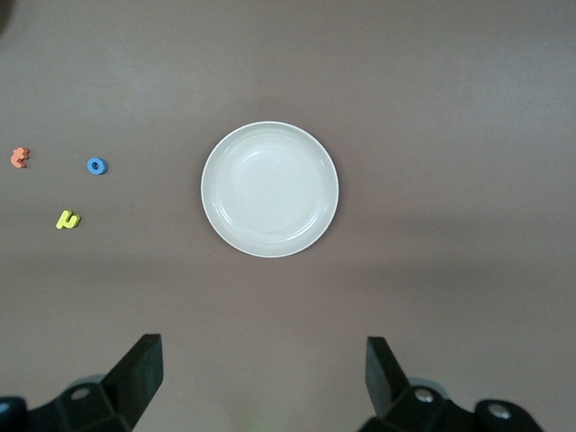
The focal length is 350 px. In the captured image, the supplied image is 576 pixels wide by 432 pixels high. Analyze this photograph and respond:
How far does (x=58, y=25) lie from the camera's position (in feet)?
1.590

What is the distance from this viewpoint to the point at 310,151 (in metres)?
0.501

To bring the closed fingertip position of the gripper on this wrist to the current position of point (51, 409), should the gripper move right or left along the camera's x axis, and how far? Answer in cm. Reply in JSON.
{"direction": "left", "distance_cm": 6.0}

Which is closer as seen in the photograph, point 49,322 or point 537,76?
point 537,76

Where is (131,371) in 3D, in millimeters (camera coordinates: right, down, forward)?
(-56, 54, 121)

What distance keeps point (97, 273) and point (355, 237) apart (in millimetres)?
419

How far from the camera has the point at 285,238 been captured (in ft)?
1.752

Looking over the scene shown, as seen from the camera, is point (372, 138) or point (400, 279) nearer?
point (372, 138)

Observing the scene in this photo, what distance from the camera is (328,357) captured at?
58.7cm

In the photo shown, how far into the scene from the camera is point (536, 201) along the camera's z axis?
0.523 m

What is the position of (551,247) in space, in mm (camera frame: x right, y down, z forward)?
(407, 48, 538)

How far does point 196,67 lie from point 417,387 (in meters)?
0.498

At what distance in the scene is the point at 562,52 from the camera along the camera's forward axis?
478mm

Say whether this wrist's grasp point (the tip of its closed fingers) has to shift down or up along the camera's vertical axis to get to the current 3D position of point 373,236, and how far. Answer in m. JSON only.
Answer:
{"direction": "up", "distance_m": 0.031}

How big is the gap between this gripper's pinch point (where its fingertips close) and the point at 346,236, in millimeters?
391

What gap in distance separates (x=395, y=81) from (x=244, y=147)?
234 mm

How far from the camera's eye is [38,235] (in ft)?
1.808

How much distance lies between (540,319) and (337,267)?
0.344m

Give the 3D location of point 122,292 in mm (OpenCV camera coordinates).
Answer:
(-276, 123, 570)

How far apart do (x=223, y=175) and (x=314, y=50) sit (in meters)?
0.218

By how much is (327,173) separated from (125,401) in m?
0.421

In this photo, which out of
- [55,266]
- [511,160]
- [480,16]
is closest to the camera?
[480,16]

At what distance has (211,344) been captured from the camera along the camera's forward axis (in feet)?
1.927

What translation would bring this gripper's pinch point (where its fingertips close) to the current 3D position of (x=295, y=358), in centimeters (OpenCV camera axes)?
(2.0, 18.0, 42.6)

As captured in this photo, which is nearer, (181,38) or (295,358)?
(181,38)

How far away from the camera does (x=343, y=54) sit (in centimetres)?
48.5

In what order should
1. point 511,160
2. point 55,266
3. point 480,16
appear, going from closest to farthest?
point 480,16 < point 511,160 < point 55,266
